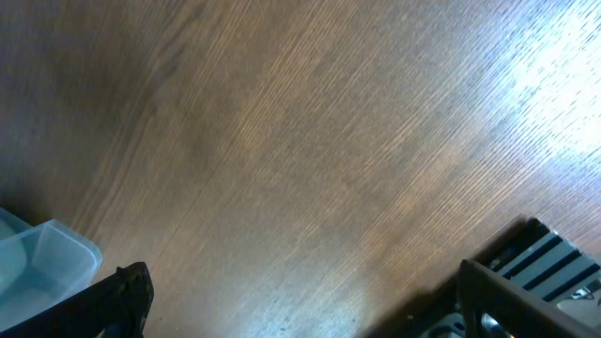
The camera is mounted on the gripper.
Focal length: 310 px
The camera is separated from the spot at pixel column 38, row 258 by 35.2 cm.
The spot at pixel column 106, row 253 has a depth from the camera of 34.8 cm.
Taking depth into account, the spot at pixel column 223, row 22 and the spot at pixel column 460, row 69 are 18.6 cm apart.
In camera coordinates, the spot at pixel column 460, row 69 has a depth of 22.6 cm.
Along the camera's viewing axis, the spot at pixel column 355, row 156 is 26.2 cm out.
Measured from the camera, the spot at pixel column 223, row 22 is 24.1 cm away.
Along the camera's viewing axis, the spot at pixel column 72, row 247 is 33.9 cm out.
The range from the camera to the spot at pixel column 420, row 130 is 24.6 cm.
